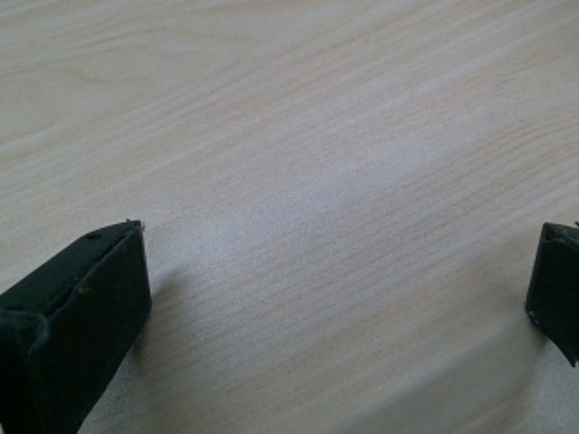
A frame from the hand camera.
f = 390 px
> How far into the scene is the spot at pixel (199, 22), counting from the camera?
About 0.148 m
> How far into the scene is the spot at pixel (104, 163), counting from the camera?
About 0.122 m
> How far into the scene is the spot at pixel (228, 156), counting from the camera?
About 0.121 m
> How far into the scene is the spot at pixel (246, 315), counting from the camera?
About 0.101 m
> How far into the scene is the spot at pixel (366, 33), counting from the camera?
About 0.143 m
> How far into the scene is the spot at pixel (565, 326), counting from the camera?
About 0.073 m
